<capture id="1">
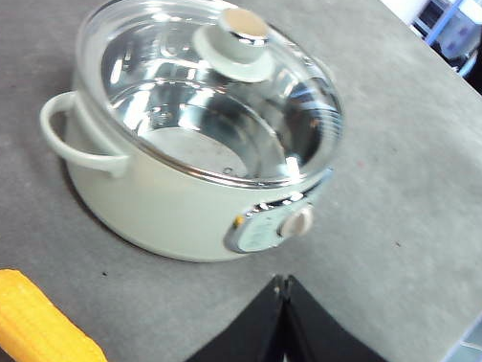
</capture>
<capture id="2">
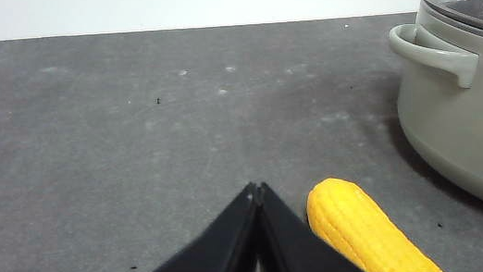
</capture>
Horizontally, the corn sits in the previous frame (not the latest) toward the left.
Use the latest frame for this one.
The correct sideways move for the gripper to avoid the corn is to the left.
